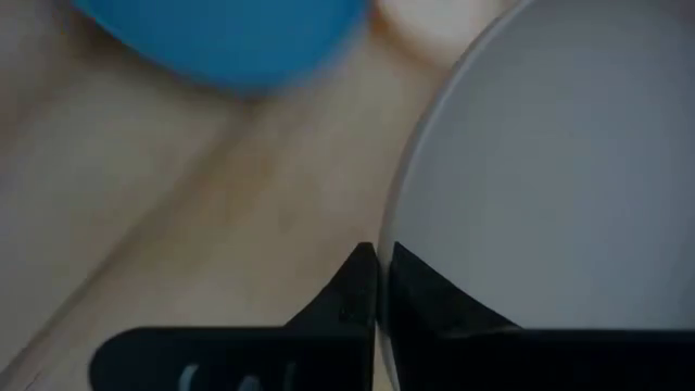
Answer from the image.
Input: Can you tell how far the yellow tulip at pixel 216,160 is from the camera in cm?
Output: Not in this picture
Input: How far does the camera sit from the grey plate at pixel 543,174 in cm?
Output: Approx. 12.9 cm
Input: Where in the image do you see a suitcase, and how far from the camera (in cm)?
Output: No suitcase visible
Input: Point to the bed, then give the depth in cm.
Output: No bed in this image
